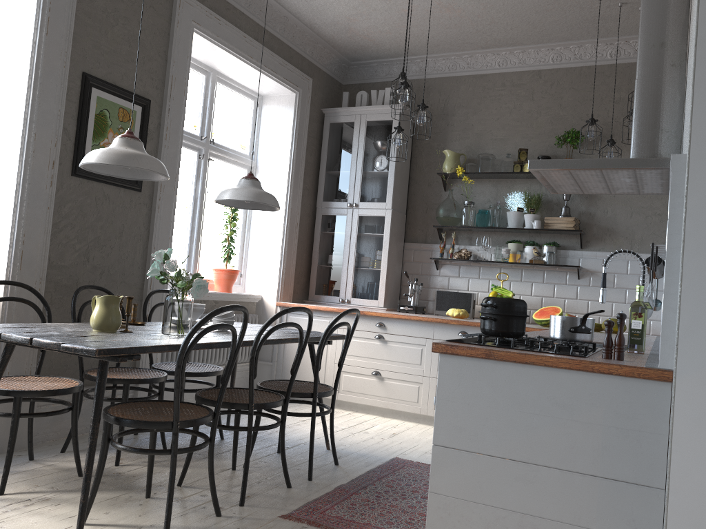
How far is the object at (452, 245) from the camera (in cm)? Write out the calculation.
Opposite edges: (453, 231), (450, 259)
Actual span ~ 25.3 cm
Apparent span = sqrt((453 - 450)**2 + (259 - 231)**2) = 28 px
Focal length ~ 610 px
Depth = focal length * actual span / apparent span = 610 * 25.3 / 28 = 551.2 cm
